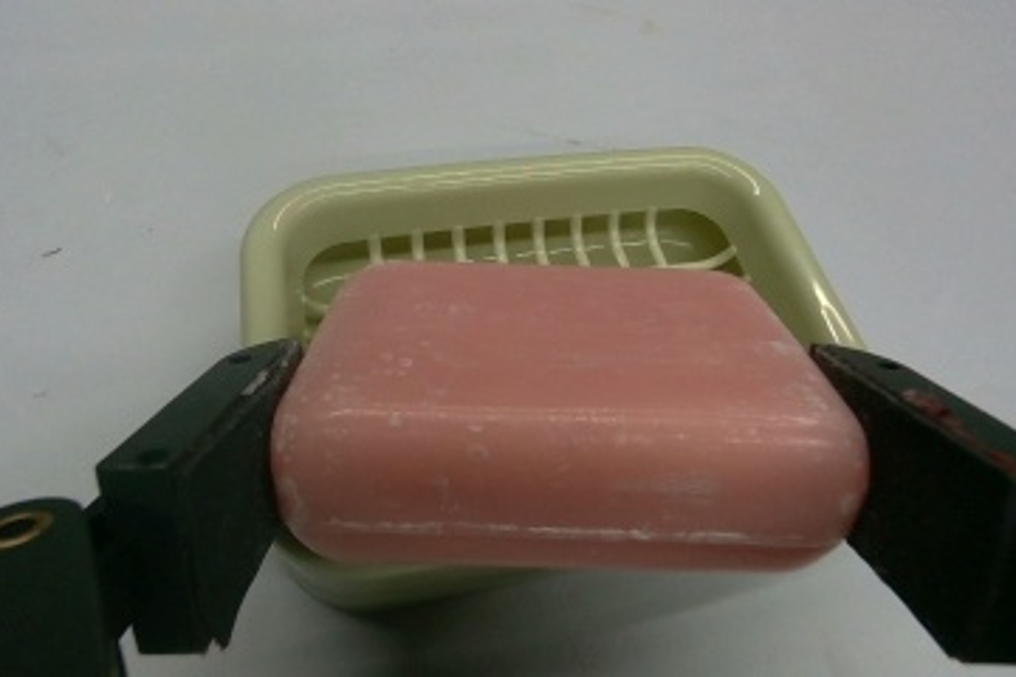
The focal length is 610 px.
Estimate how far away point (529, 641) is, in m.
0.120
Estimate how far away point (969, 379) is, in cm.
16.1
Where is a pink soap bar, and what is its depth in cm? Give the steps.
Pixel: (543, 416)
Edges: (282, 409), (857, 424)
Size in pixels = √((857 − 282)² + (424 − 409)²) = 575 px
True size ≈ 6.8 cm
Depth = focal length × true size / size in pixels = 610 × 6.8 / 575 = 7.2 cm
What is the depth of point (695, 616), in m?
0.125
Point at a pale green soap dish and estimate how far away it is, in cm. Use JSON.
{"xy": [675, 207], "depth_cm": 15.1}
